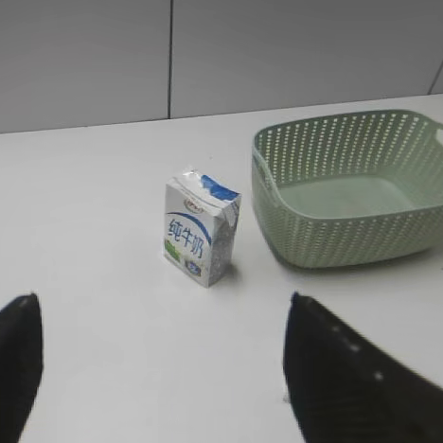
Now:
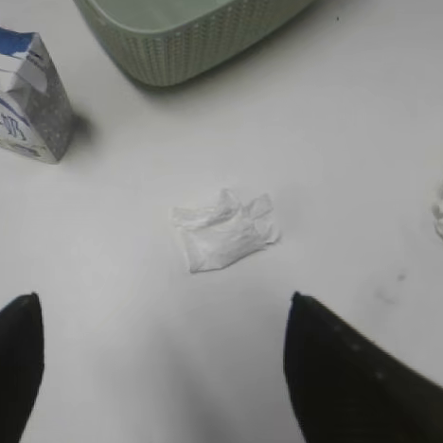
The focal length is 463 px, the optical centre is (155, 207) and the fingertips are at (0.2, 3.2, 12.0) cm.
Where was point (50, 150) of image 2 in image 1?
[209, 273]
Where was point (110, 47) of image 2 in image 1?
[272, 226]
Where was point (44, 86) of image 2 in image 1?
[232, 224]
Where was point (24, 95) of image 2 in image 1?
[219, 224]
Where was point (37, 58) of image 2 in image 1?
[235, 206]
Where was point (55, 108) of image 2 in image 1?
[226, 245]
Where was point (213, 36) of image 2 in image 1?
[346, 239]
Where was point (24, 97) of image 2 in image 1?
[218, 225]
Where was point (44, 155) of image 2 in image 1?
[203, 276]
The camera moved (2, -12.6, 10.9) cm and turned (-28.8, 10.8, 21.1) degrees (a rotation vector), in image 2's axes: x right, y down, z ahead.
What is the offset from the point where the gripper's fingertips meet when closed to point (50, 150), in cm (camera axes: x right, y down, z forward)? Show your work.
Same point in image 1: (209, 273)
Lens distortion: small
With the camera's turn undone = (209, 273) rotated by (28.8, -10.8, -21.1) degrees = (98, 28)
Shift in y = 28 − 150 = -122 px
Pixels from centre = 28 − 207 = -179 px
Depth = (focal length × move down − pixels from centre × move ahead) ÷ shift = (463 × (-12.6) − (-179) × 10.9) ÷ (-122) = (-5833.8 − (-1951.1)) ÷ (-122) = -3882.7 ÷ (-122) = 31.8 cm
Right of the camera = (x − centre x) × depth ÷ focal length = (50 − 155) × 31.8 ÷ 463 = -7.2 cm
Down from the camera = (y − centre y) × depth ÷ focal length = (150 − 207) × 31.8 ÷ 463 = -3.9 cm
From the fingertips = (right, down, depth) − fingertips = (-7.2, -3.9, 31.8) − (0.2, 3.2, 12.0) = (-7.4, -7.1, 19.8) cm
Between the fingers? no
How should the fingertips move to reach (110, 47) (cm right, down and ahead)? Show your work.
Same point in image 1: (272, 226)
Lens distortion: small
With the camera's turn undone = (272, 226) rotated by (28.8, -10.8, -21.1) degrees = (144, -49)
Shift in y = -49 − 47 = -96 px
Pixels from centre = -49 − 207 = -256 px
Depth = (focal length × move down − pixels from centre × move ahead) ÷ shift = (463 × (-12.6) − (-256) × 10.9) ÷ (-96) = (-5833.8 − (-2790.4)) ÷ (-96) = -3043.4 ÷ (-96) = 31.7 cm
Right of the camera = (x − centre x) × depth ÷ focal length = (110 − 155) × 31.7 ÷ 463 = -3.1 cm
Down from the camera = (y − centre y) × depth ÷ focal length = (47 − 207) × 31.7 ÷ 463 = -11.0 cm
From the fingertips = (right, down, depth) − fingertips = (-3.1, -11.0, 31.7) − (0.2, 3.2, 12.0) = (-3.3, -14.2, 19.7) cm
Between the fingers? no
